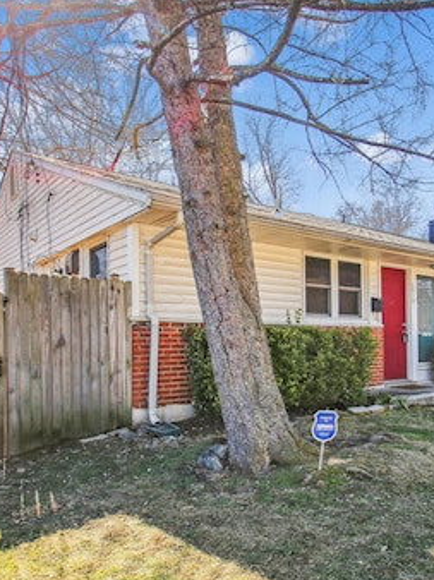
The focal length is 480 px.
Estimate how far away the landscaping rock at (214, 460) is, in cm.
439.3
